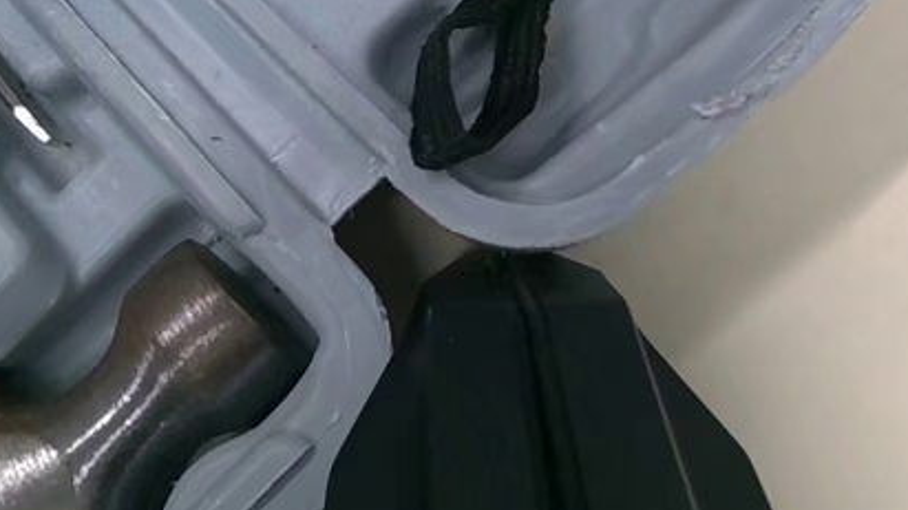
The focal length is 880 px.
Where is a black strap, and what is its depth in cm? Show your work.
Location: (511, 3)
Opposite edges: (438, 27), (547, 45)
Size in the image = sqrt((547 - 438)^2 + (45 - 27)^2) = 110 px
Actual size: about 1.2 cm
Distance = focal length * actual size / size in the image = 880 * 1.2 / 110 = 9.6 cm
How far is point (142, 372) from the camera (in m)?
0.09
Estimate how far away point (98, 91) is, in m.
0.10
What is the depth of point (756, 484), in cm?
6.6
